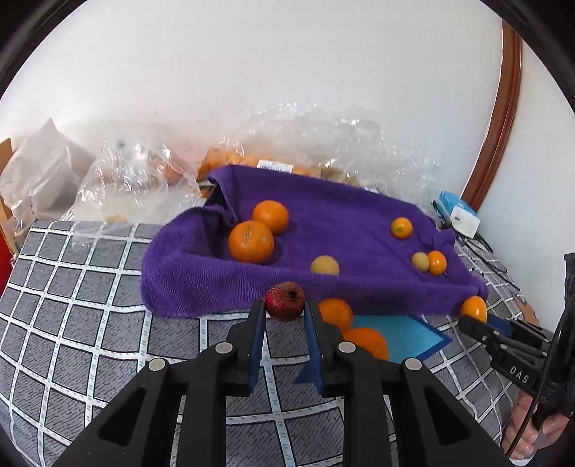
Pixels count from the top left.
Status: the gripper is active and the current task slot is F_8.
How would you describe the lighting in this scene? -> Bright and fairly even
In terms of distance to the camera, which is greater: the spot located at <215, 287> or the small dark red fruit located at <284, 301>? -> the spot located at <215, 287>
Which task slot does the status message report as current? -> The current task slot is F_8.
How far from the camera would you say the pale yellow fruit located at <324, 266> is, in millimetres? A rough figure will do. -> 183 mm
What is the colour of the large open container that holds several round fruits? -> Purple
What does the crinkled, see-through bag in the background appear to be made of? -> Clear plastic
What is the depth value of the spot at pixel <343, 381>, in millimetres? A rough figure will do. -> 65 mm
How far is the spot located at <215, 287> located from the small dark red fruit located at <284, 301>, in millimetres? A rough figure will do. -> 58 mm
